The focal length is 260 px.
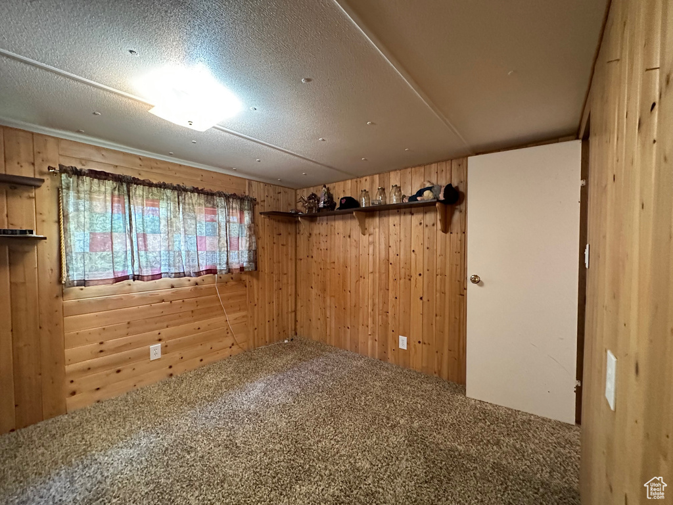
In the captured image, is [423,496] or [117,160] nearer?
[423,496]

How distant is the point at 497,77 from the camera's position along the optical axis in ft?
4.47

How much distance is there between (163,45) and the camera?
1.14 meters

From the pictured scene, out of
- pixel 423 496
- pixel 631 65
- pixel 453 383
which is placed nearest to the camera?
pixel 631 65

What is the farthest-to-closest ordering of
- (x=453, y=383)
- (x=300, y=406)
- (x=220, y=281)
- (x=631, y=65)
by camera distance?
1. (x=220, y=281)
2. (x=453, y=383)
3. (x=300, y=406)
4. (x=631, y=65)

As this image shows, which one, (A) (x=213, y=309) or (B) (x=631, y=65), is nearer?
(B) (x=631, y=65)

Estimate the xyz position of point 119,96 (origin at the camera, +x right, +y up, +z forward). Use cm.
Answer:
(-128, 92, 154)

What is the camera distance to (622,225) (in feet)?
2.47

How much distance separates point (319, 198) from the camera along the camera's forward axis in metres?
3.68

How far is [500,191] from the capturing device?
215 centimetres

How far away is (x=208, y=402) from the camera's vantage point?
7.32ft

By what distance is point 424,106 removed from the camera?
1630 millimetres

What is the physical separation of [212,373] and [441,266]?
2.64 meters

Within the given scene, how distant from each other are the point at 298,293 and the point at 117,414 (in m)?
2.32

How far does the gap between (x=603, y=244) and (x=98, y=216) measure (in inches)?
128

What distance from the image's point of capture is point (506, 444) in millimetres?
1736

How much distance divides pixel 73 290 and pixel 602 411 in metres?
3.31

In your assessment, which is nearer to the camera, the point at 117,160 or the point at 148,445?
the point at 148,445

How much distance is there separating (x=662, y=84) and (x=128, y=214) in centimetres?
310

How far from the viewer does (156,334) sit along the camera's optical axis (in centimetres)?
258

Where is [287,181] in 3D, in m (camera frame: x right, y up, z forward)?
(-0.67, 0.97, 3.54)

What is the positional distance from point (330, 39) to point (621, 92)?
104cm

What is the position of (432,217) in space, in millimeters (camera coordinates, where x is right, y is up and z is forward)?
(1011, 372, 2748)
